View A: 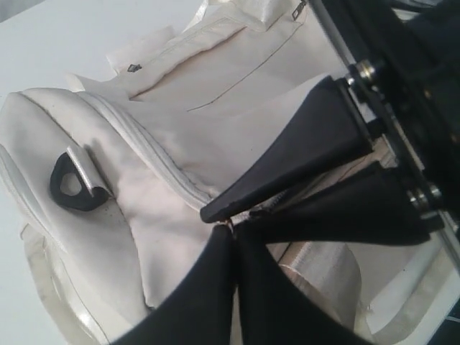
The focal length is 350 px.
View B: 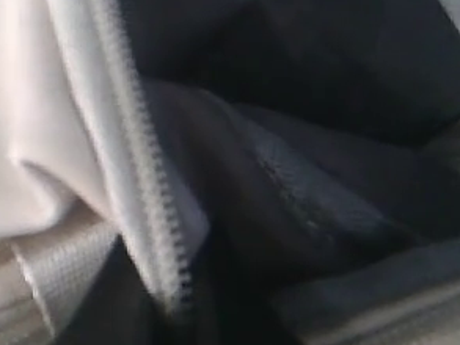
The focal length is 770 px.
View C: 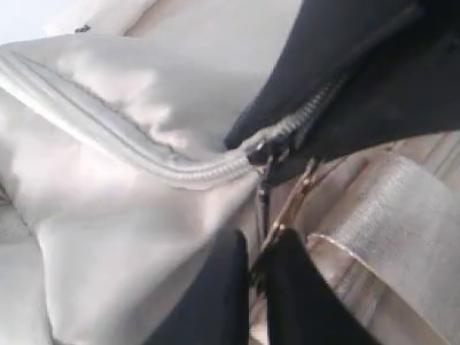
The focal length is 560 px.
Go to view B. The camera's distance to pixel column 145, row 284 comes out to 10 cm.
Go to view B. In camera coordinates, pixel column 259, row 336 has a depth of 9 cm.
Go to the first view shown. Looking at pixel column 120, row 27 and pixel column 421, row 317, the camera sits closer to pixel column 421, row 317.
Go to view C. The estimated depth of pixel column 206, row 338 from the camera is 8 cm.
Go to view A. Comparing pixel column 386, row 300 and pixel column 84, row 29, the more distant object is pixel column 84, row 29.
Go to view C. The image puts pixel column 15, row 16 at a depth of 55 cm.
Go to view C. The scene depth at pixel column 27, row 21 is 54 cm.
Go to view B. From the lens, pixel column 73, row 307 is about 10 cm away.
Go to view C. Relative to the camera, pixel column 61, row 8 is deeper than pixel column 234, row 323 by 45 cm.
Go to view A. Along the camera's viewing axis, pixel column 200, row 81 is 43 cm out.
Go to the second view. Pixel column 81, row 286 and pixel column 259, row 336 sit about 3 cm from each other.
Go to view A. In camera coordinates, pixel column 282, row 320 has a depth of 7 cm.
